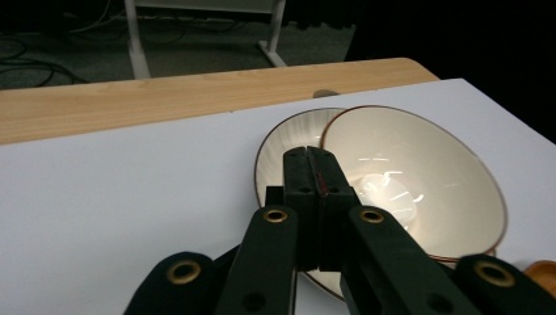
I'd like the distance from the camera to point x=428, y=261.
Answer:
6 cm
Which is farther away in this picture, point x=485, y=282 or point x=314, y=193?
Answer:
point x=314, y=193
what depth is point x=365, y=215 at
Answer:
7 cm
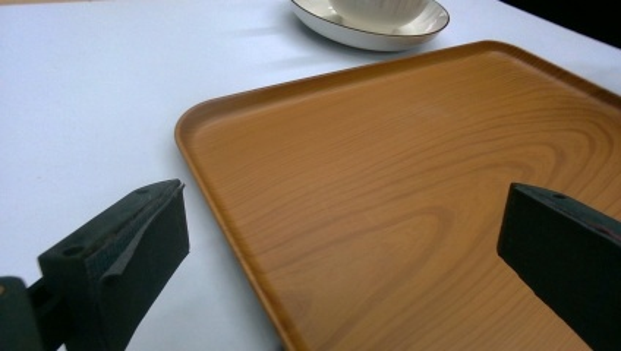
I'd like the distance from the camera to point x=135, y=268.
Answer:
6 cm
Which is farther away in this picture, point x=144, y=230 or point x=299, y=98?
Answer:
point x=299, y=98
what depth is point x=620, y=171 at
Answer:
27 cm
